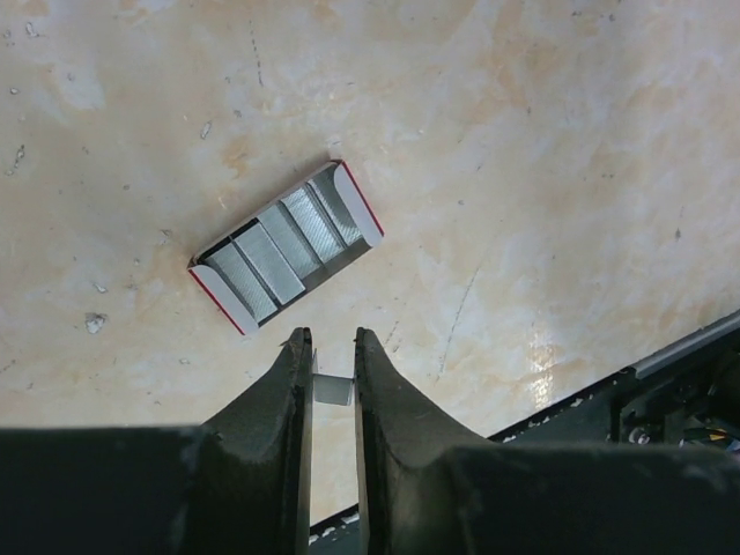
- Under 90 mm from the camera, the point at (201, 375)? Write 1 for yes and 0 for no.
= 0
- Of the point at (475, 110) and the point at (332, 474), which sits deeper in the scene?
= point at (332, 474)
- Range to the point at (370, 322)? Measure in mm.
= 240
